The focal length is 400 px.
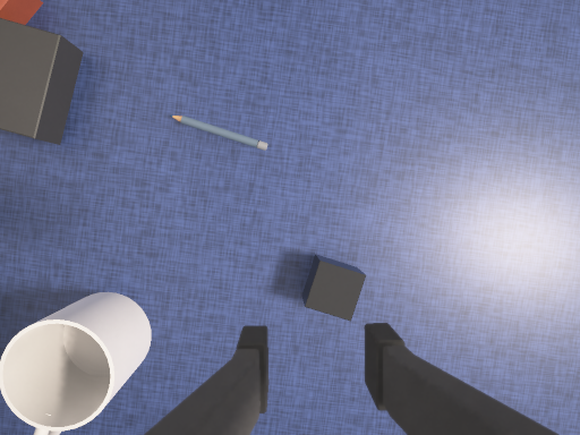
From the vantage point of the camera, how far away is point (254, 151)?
1.230 feet

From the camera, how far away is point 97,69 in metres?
0.367

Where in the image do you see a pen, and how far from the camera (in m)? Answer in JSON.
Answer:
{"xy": [221, 131], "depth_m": 0.366}

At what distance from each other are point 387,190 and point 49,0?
355mm

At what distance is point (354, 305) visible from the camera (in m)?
0.342

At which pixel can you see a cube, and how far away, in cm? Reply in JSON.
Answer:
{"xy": [333, 287], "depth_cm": 34.1}

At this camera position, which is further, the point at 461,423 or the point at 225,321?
the point at 225,321

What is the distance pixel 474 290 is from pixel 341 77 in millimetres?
240

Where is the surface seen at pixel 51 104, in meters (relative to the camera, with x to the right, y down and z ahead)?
(-0.202, -0.095, 0.339)

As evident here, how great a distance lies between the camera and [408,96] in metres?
0.377

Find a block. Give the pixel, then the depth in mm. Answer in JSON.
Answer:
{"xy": [35, 80], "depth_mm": 327}

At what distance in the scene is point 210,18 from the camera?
14.50 inches

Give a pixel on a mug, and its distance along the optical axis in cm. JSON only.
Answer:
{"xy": [71, 363], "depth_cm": 37.2}

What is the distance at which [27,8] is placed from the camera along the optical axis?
0.352m

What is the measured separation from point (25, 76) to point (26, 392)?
0.821ft

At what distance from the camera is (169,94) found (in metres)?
0.370

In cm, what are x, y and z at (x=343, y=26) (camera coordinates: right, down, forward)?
(5.0, -17.7, 37.3)

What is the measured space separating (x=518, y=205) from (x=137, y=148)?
1.196 ft

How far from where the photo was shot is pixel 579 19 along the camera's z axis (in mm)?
380

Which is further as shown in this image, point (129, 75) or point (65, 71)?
point (129, 75)
